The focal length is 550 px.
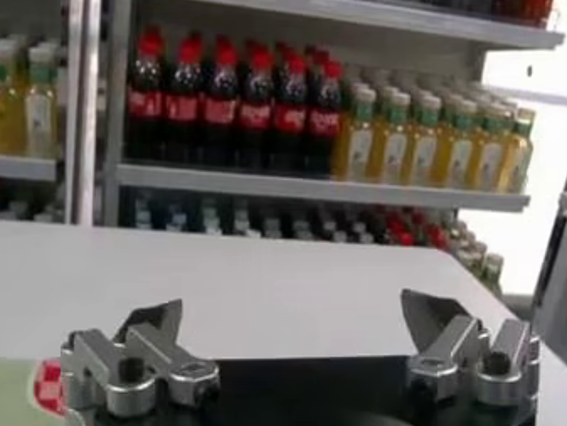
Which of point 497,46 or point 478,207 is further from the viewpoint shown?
point 497,46

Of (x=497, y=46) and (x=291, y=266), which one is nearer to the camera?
(x=291, y=266)

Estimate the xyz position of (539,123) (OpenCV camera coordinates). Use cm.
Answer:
(80.5, -28.2, 172.0)

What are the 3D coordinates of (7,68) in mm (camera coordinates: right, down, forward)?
(-508, -267, 995)

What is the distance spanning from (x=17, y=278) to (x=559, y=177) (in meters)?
1.761

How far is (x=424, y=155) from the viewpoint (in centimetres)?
116.9

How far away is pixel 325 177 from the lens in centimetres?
116.0

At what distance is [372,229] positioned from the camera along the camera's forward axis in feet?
4.406

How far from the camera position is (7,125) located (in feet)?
3.362

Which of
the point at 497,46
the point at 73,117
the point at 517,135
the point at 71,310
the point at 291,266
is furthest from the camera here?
the point at 497,46

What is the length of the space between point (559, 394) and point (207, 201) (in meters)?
0.973

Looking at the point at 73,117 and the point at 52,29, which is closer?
the point at 73,117

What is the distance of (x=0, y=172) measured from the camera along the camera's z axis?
1.015 m

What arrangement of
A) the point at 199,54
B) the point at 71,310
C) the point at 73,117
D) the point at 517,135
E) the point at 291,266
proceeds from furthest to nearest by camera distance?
the point at 517,135 → the point at 199,54 → the point at 73,117 → the point at 291,266 → the point at 71,310

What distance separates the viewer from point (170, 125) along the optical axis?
1074 millimetres

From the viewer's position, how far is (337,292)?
1.786 feet

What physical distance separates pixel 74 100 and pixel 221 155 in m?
0.313

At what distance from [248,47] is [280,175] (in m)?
0.302

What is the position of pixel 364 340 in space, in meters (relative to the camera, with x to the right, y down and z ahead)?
(0.068, 0.107, 0.470)

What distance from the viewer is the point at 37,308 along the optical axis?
0.442 metres

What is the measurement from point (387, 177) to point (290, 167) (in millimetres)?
211

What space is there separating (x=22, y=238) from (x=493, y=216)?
1.551 metres

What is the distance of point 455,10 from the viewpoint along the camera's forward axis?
111.6 centimetres
